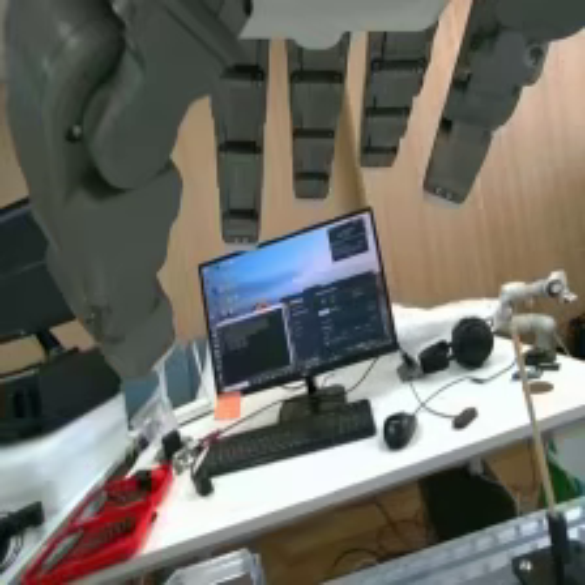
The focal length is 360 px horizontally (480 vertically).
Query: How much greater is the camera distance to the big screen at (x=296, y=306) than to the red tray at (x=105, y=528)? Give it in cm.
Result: 32.1 cm
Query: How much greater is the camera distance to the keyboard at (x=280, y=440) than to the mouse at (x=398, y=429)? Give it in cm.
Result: 14.5 cm
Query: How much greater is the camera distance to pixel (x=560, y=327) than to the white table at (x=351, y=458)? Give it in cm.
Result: 197.8 cm
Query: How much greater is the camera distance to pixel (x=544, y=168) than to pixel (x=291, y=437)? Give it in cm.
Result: 182.4 cm
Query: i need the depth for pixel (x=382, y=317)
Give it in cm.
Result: 100.6 cm
